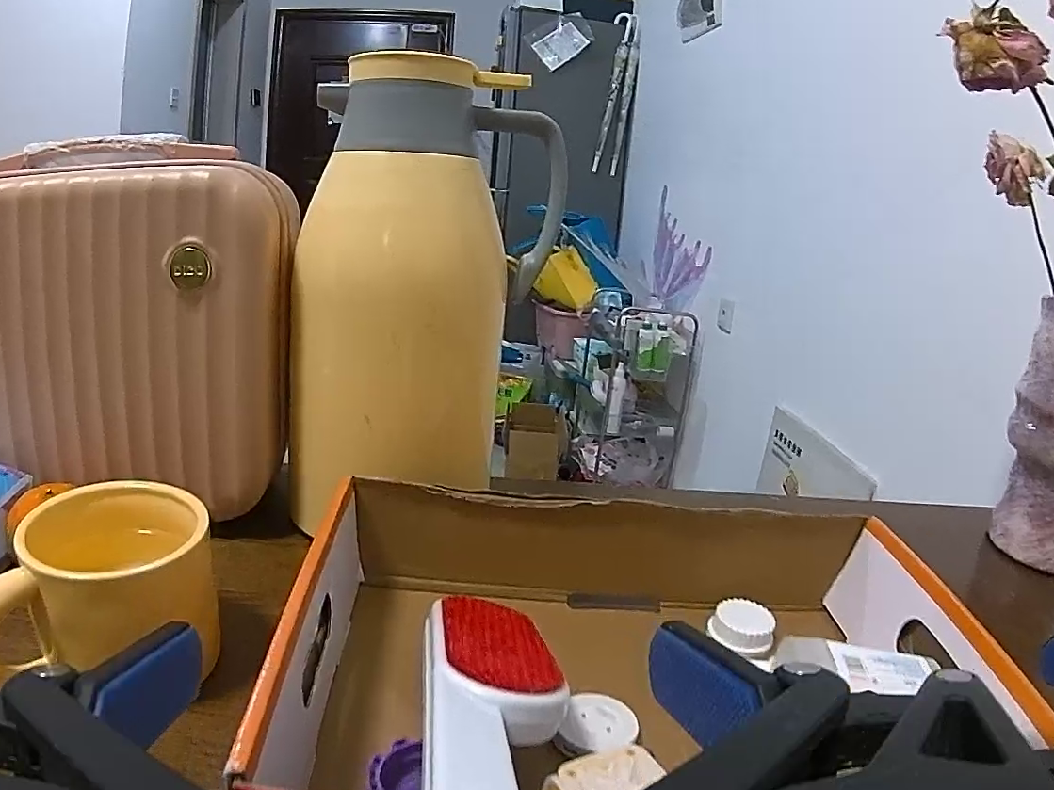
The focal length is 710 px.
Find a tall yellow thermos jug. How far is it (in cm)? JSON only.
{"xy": [398, 298], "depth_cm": 39.9}
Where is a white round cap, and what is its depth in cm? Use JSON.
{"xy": [603, 733], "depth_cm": 29.0}
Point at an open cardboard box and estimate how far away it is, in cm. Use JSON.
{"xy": [601, 529], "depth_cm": 39.3}
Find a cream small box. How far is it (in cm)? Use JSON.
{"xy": [606, 779], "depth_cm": 23.6}
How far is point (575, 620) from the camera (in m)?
0.39
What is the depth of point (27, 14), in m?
2.02
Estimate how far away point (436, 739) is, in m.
0.20
